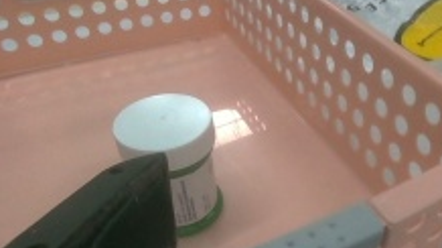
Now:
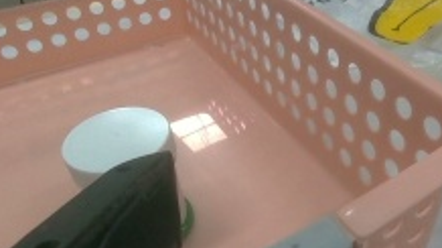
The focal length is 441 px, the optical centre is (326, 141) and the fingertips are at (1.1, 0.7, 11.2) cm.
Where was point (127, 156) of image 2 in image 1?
[171, 138]
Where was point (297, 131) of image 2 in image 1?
[324, 130]
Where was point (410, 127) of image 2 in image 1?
[437, 131]
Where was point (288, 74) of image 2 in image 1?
[321, 75]
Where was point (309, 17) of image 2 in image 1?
[346, 22]
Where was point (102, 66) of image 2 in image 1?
[142, 55]
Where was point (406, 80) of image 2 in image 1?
[437, 87]
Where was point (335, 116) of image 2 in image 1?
[364, 118]
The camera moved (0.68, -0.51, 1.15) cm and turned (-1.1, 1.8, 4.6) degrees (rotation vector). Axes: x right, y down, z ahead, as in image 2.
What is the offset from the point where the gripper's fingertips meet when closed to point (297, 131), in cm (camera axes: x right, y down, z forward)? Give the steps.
In image 1: (324, 130)
Lens distortion: small, but the shift is too small to rely on once the turn is undone
Depth by eye ≈ 24.5 cm
Right of the camera = (x − centre x) × depth / focal length = (297 − 326) × 24.5 / 441 = -1.6 cm
Down from the camera = (y − centre y) × depth / focal length = (131 − 141) × 24.5 / 441 = -0.6 cm
Offset = (right, down, depth) − fingertips = (-1.6, -0.6, 24.5) − (1.1, 0.7, 11.2) = (-2.7, -1.3, 13.3) cm
Would closing now pinch that exact spot? no
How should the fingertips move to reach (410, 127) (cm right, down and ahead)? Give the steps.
In image 1: (437, 131)
Lens distortion: small, but the shift is too small to rely on once the turn is undone
Depth by eye ≈ 16.6 cm
Right of the camera = (x − centre x) × depth / focal length = (410 − 326) × 16.6 / 441 = 3.2 cm
Down from the camera = (y − centre y) × depth / focal length = (127 − 141) × 16.6 / 441 = -0.5 cm
Offset = (right, down, depth) − fingertips = (3.2, -0.5, 16.6) − (1.1, 0.7, 11.2) = (2.1, -1.2, 5.4) cm
Would closing now pinch that exact spot? no
